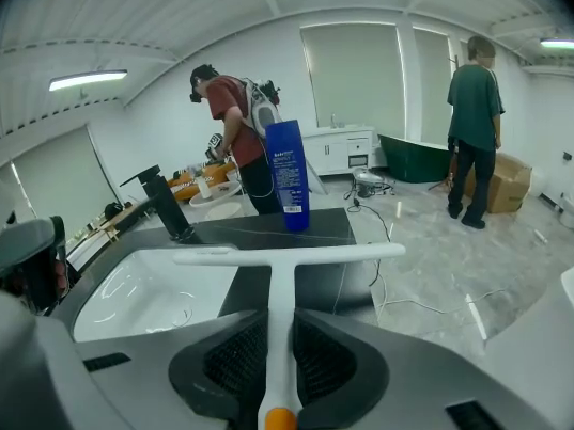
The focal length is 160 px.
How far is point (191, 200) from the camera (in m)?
1.70
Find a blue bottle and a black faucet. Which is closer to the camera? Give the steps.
Blue bottle: pixel (285, 173), depth ≈ 23.4 cm
Black faucet: pixel (165, 203), depth ≈ 32.7 cm
Depths: 23.4 < 32.7
Closer to the camera: blue bottle
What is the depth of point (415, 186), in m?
1.94
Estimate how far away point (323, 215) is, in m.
0.34
